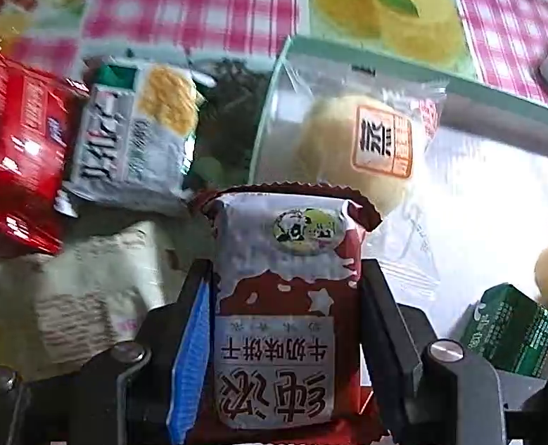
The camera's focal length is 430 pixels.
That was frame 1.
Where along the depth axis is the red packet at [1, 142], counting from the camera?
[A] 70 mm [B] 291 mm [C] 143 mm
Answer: C
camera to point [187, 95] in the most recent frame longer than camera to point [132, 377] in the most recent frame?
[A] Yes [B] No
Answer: A
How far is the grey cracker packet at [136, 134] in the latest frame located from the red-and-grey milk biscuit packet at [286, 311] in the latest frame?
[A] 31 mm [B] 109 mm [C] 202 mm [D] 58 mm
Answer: B
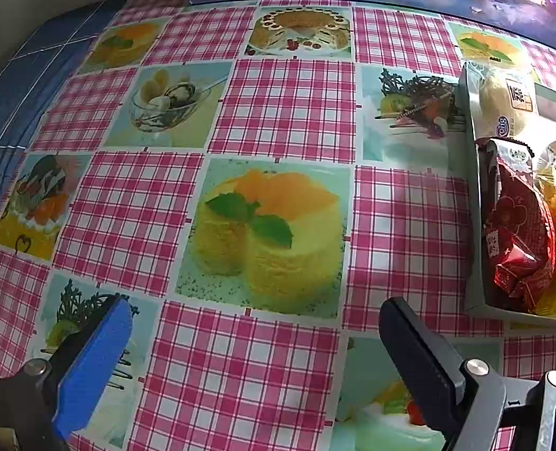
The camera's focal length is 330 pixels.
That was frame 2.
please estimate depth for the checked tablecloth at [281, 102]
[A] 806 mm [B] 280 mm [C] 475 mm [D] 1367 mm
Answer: B
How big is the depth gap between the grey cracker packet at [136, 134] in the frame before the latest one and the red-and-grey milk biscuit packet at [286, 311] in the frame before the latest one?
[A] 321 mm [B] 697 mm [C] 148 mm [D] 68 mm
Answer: D
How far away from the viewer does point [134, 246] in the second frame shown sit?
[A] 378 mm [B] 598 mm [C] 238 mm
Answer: C
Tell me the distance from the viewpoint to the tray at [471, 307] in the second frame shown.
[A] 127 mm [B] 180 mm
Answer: B
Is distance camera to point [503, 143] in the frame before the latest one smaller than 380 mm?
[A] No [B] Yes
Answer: B
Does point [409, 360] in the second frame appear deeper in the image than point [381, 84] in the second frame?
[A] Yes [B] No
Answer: B
